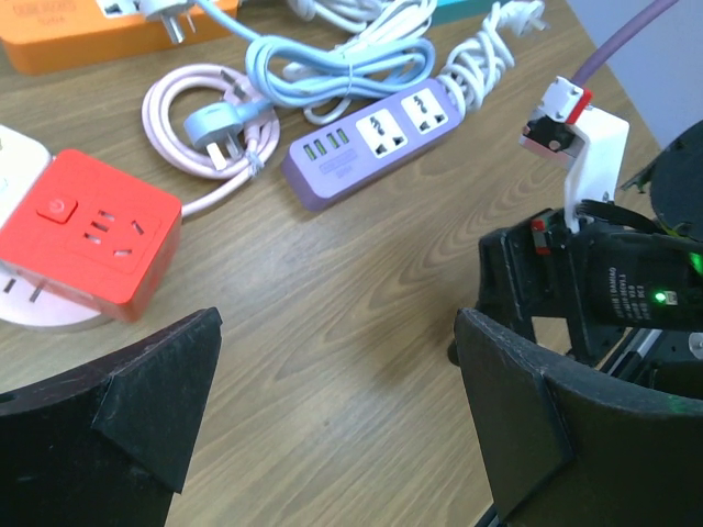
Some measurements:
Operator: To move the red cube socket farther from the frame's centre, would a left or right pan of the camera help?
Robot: right
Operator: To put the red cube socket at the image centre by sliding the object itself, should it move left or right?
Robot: right
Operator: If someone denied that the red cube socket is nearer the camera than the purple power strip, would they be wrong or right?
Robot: wrong
